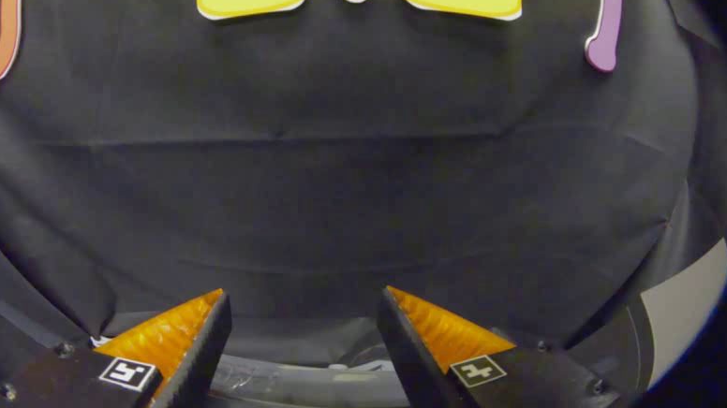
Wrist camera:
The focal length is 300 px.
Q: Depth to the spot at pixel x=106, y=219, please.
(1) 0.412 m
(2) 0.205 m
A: 1
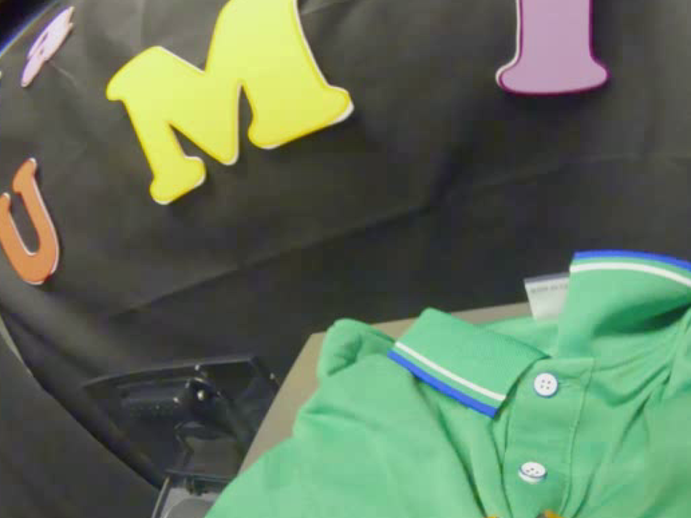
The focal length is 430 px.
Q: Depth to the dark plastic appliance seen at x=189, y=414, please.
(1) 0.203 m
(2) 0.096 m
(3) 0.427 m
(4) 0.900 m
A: 3
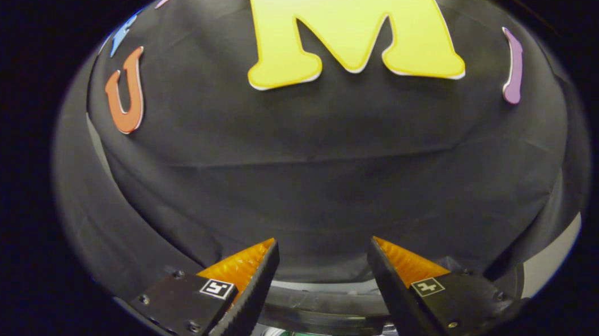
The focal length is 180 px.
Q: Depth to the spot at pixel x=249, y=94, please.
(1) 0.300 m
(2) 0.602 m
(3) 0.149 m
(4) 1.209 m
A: 1
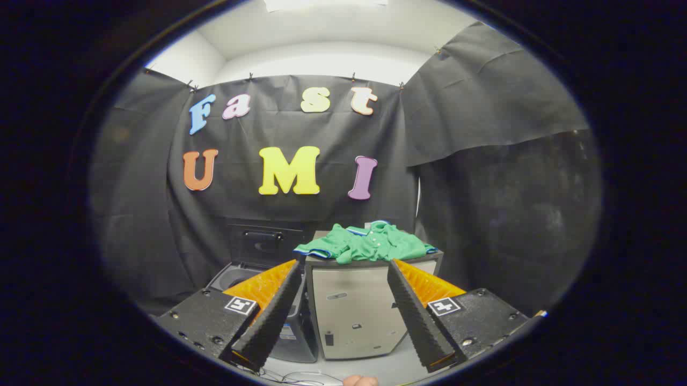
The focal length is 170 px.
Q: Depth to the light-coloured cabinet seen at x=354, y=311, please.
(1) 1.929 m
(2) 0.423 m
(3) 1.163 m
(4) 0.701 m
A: 2
